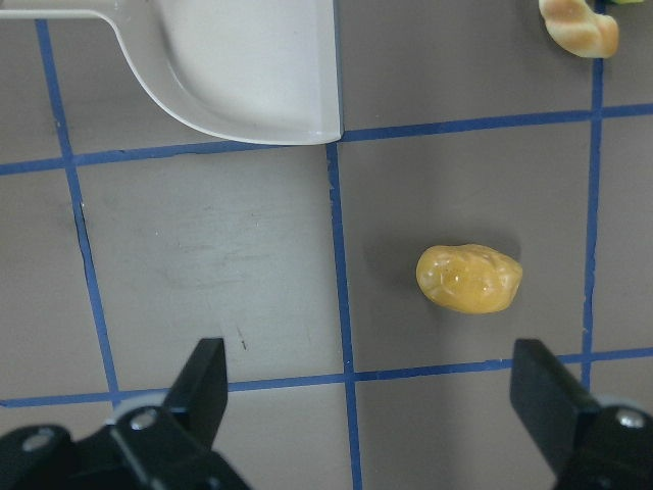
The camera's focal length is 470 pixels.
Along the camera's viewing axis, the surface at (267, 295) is 45 cm out.
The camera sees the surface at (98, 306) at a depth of 44 cm.
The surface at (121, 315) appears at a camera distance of 45 cm.
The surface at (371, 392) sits 46 cm from the camera.
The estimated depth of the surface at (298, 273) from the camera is 45 cm.
